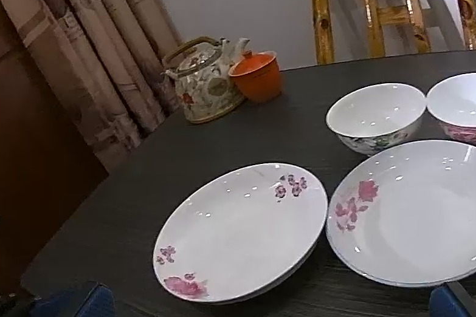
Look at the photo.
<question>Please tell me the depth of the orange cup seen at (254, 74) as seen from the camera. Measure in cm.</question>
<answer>around 58.1 cm</answer>
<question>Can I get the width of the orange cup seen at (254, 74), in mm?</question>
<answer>around 76 mm</answer>
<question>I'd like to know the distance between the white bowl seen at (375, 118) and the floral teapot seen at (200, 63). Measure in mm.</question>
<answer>around 342 mm</answer>
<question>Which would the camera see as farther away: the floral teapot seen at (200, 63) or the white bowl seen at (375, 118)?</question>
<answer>the floral teapot</answer>
